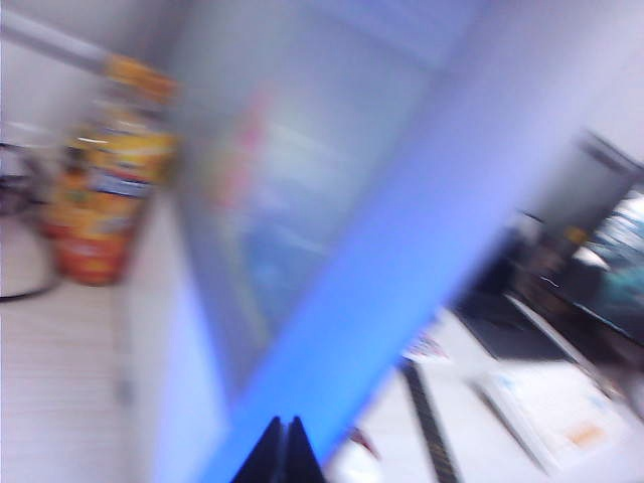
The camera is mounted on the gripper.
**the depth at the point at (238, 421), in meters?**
0.230 m.

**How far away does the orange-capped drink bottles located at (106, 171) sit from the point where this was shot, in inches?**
17.3 in.

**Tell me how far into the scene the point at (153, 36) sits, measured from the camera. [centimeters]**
67.8 cm.

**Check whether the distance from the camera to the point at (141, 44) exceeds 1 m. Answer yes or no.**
No.

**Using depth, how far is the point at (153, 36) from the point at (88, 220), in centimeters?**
36.0 cm.

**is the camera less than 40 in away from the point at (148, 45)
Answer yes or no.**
Yes.

